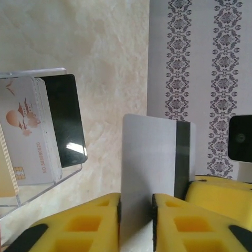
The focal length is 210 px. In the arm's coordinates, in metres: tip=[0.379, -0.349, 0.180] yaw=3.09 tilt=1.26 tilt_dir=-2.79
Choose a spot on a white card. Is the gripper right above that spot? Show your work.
White card: pixel (25, 131)
Where the gripper would land: (137, 203)
Error right in the image ≈ 0.034 m, ignoring height (the point only appears left of the landing spot because of the viewpoint)
Error up in the image ≈ 0.026 m
Image right, in the arm's axes = (cos(yaw), sin(yaw)) = (cos(3.09), sin(3.09)) = (-0.999, 0.052)
Image up, in the arm's axes = (-sin(yaw), cos(yaw)) = (-0.052, -0.999)
Move = error right · image right + error up · image up = 0.034 · (-0.999, 0.052) + 0.026 · (-0.052, -0.999) = (-0.035, -0.024) m
Target = tip + move = (0.379, -0.349) + (-0.035, -0.024) = (0.344, -0.373) m
Length of the move = √((-0.035)² + (-0.024)²) = 0.042 m
Lined up (within 0.02 m)? 0.042 ≥ 0.02, so no
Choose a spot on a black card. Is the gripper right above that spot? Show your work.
Black card: pixel (66, 120)
Where the gripper would land: (137, 203)
Error right in the image ≈ 0.069 m, ignoring height (the point only appears left of the landing spot because of the viewpoint)
Error up in the image ≈ 0.034 m
Image right, in the arm's axes = (cos(yaw), sin(yaw)) = (cos(3.09), sin(3.09)) = (-0.999, 0.052)
Image up, in the arm's axes = (-sin(yaw), cos(yaw)) = (-0.052, -0.999)
Move = error right · image right + error up · image up = 0.069 · (-0.999, 0.052) + 0.034 · (-0.052, -0.999) = (-0.071, -0.030) m
Target = tip + move = (0.379, -0.349) + (-0.071, -0.030) = (0.308, -0.379) m
Length of the move = √((-0.071)² + (-0.030)²) = 0.077 m
Lined up (within 0.02 m)? 0.077 ≥ 0.02, so no
